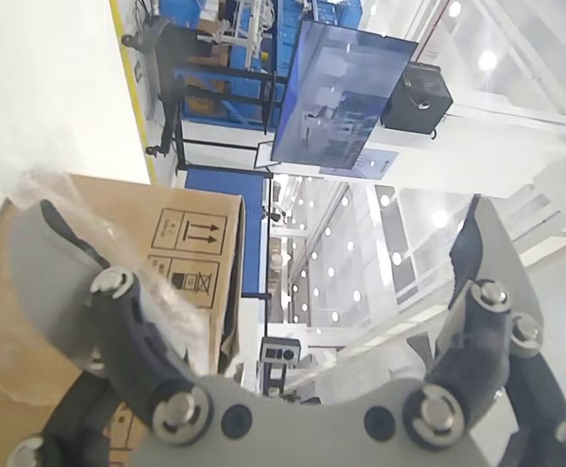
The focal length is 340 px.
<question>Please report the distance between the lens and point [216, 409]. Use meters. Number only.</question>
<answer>0.067</answer>
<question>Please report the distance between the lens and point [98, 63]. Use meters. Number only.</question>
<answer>0.320</answer>
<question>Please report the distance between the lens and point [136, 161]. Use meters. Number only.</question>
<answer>0.499</answer>
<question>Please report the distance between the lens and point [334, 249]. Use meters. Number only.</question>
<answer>7.024</answer>
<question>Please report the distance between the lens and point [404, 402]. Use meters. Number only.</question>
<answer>0.064</answer>
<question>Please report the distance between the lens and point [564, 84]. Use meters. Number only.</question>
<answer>3.906</answer>
